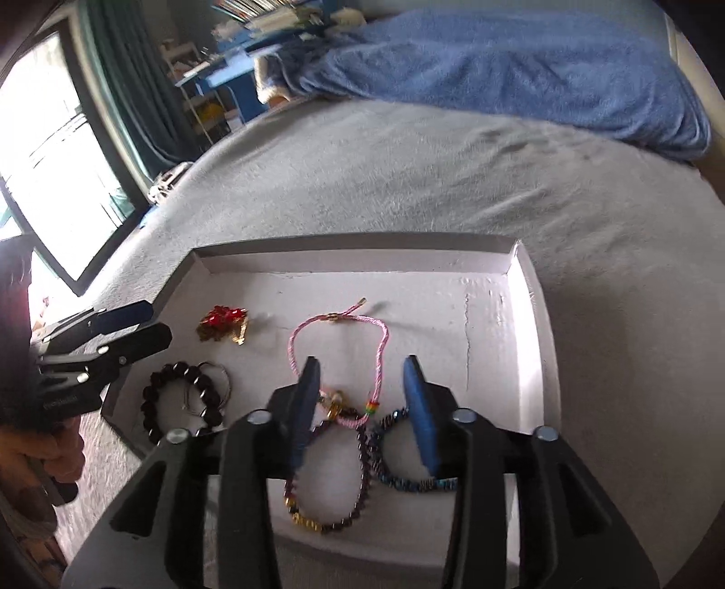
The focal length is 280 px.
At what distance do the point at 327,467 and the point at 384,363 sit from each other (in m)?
0.072

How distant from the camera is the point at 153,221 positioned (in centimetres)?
40.3

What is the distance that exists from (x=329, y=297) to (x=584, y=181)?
14.13 inches

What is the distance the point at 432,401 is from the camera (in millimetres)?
85

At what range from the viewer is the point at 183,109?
52.46 inches

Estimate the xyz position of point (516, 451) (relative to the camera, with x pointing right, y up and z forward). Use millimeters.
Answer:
(47, -45, 64)

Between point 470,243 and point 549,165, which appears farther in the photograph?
point 549,165

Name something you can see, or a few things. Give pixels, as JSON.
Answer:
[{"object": "window", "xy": [41, 150]}]

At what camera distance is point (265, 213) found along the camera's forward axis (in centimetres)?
32.4

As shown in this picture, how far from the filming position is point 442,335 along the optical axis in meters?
0.169

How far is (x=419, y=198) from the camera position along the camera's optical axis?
0.277m

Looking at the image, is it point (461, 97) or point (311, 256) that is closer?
point (311, 256)

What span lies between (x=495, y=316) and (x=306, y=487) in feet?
0.511

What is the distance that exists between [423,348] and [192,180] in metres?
0.540

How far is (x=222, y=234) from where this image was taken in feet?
1.042

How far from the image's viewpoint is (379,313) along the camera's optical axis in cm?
19.0

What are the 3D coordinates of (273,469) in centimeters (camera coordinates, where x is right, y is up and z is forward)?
(-2.4, -4.8, 6.5)

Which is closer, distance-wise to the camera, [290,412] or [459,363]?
[290,412]
